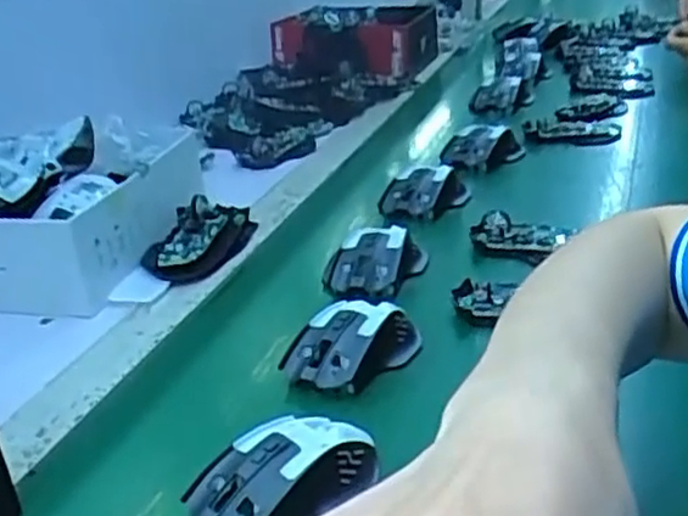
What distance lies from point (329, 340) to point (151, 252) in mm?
274

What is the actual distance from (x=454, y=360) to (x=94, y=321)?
30.2cm

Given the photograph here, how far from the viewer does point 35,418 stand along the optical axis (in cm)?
56.2

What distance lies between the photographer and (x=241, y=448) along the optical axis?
18.37 inches

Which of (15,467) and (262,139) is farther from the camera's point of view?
(262,139)

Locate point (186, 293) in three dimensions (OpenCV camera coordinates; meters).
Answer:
(-0.136, 0.031, 0.720)

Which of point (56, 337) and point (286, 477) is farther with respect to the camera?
point (56, 337)

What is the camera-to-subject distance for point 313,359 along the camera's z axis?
0.570 meters

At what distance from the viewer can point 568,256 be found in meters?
0.358

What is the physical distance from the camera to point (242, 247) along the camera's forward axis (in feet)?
2.574

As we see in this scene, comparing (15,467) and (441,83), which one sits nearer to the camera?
(15,467)

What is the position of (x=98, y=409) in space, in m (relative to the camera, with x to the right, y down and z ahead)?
(-0.167, 0.103, 0.565)

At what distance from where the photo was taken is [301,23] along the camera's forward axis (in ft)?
4.323

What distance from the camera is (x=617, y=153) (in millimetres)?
974

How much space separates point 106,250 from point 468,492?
577mm

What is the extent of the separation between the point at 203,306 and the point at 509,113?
57.1 cm

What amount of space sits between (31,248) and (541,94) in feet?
2.489

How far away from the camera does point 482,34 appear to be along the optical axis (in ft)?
5.034

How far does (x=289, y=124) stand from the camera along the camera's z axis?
1.111m

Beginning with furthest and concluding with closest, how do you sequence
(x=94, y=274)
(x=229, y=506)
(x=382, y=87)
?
(x=382, y=87)
(x=94, y=274)
(x=229, y=506)

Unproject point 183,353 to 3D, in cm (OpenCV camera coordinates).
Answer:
(-12.4, 7.4, 64.2)

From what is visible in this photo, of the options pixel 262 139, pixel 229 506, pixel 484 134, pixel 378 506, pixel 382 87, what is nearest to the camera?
pixel 378 506

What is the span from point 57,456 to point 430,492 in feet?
1.358
